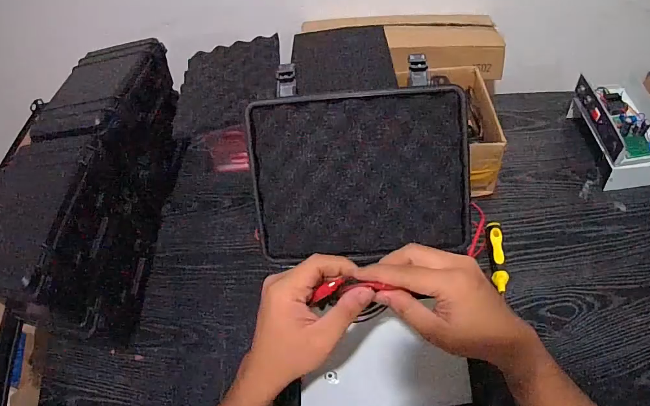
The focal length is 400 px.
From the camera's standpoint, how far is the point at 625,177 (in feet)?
1.91

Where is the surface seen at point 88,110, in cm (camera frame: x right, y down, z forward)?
(-39.3, -14.0, 55.8)

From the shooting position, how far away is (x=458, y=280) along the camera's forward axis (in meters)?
0.29

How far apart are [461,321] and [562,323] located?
0.33 metres

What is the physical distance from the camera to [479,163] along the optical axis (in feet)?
1.95

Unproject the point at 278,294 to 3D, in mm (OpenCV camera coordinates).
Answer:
(-40, 78, 330)

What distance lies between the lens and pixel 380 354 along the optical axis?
451mm

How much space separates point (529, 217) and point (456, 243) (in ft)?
0.68

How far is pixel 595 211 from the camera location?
1.949ft

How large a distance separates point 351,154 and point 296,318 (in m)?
0.23

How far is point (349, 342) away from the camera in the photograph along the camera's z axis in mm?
461

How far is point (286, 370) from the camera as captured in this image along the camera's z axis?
329 millimetres

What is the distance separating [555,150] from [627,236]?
0.774ft

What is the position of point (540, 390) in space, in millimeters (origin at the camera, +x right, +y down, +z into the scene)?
(198, 186, 309)

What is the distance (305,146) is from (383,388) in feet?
1.03

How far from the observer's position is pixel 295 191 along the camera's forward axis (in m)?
0.51

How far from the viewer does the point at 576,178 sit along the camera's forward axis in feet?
2.13
